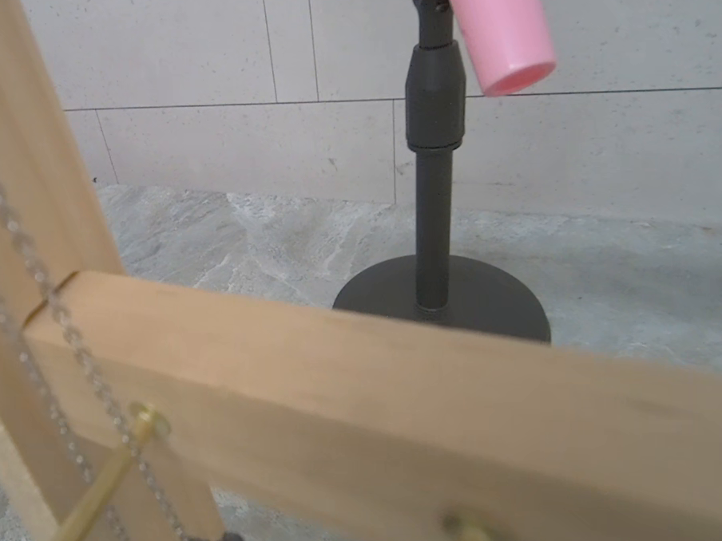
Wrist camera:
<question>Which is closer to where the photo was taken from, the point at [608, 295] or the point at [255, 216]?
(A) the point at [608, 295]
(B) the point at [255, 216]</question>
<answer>A</answer>
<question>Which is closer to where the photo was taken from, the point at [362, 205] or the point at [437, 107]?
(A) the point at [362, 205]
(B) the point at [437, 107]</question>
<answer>B</answer>
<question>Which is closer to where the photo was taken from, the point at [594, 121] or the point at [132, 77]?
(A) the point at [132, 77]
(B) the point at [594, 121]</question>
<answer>B</answer>
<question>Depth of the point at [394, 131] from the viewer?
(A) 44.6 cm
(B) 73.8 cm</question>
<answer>A</answer>
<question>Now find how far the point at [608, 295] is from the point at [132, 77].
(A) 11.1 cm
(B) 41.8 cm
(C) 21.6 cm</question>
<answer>B</answer>
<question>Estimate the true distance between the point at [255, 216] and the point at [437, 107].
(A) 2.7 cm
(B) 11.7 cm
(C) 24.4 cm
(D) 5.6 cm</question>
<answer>C</answer>
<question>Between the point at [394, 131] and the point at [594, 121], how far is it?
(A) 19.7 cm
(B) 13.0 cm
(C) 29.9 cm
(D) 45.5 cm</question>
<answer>B</answer>
